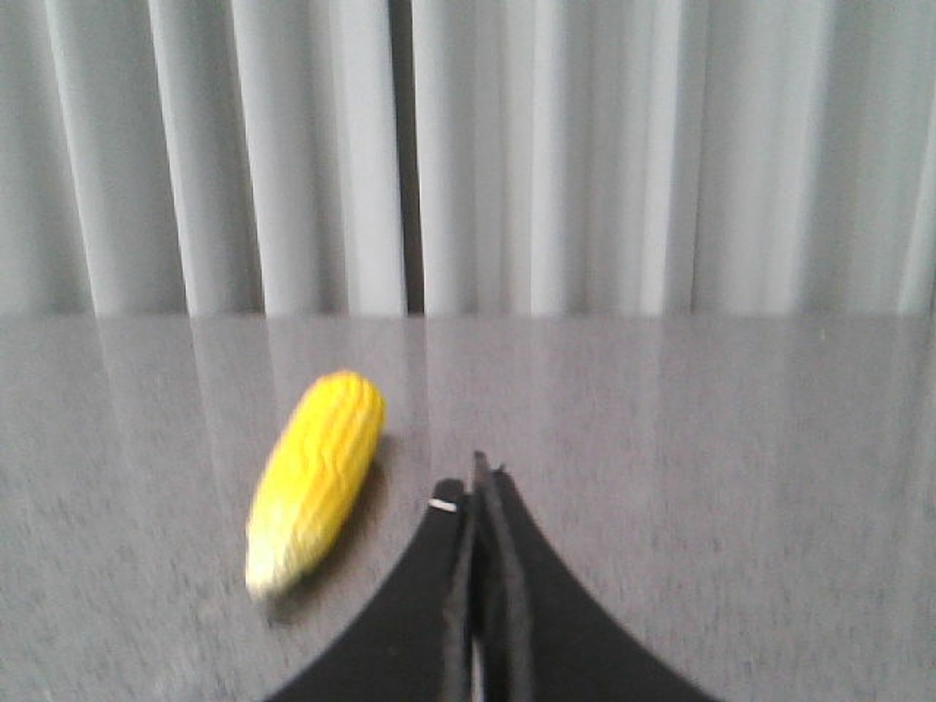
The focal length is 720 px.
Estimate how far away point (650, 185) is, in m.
0.705
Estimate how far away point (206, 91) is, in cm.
72.9
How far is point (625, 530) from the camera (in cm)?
36.5
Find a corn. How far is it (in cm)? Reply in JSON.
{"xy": [323, 452], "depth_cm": 36.5}
